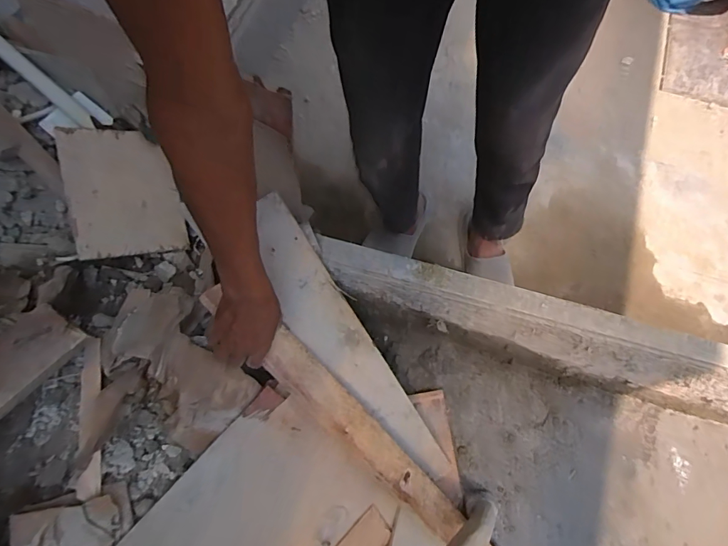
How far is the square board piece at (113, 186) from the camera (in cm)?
65.7
